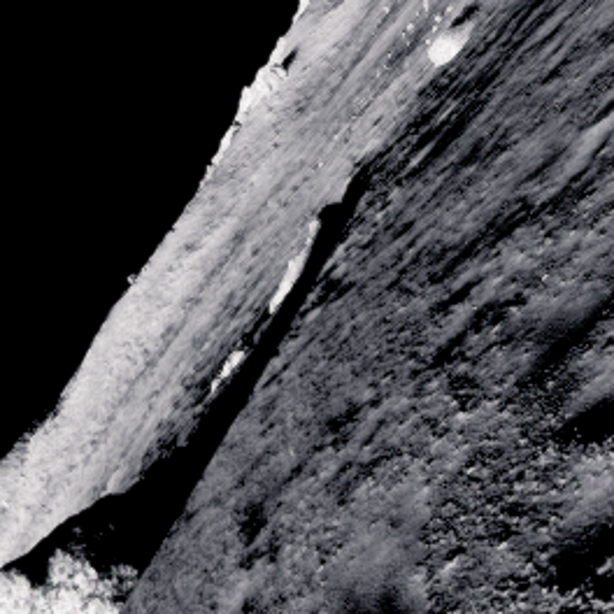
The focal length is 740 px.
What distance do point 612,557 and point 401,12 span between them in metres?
51.7

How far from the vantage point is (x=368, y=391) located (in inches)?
376

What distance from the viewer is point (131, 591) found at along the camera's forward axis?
1495 cm

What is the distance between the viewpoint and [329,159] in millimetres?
40017

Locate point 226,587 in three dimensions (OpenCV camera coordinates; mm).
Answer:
(-889, 3461, 9669)

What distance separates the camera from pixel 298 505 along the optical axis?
9158mm

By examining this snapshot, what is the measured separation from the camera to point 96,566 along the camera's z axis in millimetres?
14719

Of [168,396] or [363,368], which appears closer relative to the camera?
[363,368]

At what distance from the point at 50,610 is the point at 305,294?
29.9 feet

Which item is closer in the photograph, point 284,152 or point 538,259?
point 538,259

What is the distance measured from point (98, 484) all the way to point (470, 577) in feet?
187

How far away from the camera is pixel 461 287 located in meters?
8.87

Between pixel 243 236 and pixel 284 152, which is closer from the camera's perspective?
pixel 243 236

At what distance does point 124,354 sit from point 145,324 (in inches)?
160

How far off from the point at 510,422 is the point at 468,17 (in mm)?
20801

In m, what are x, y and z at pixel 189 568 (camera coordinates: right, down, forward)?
(-1.65, 3.99, 12.06)

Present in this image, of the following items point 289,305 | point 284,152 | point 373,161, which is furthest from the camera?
point 284,152

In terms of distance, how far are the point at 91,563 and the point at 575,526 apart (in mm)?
12187

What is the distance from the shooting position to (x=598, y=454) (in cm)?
447

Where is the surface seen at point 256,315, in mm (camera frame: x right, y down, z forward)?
(-1626, 299, 29672)

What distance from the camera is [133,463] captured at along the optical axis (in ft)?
139

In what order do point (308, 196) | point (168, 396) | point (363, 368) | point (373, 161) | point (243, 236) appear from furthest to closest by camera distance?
point (243, 236) → point (168, 396) → point (308, 196) → point (373, 161) → point (363, 368)

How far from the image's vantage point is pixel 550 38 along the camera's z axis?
1276cm
